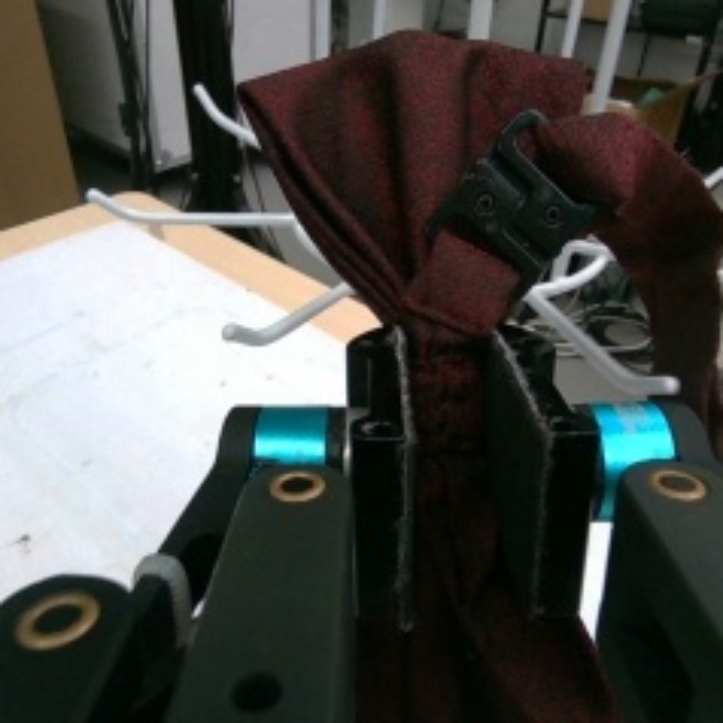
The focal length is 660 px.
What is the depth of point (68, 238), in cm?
61.5
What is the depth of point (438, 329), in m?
0.112
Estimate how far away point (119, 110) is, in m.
2.010
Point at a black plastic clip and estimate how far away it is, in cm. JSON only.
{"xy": [508, 211], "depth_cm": 10.7}
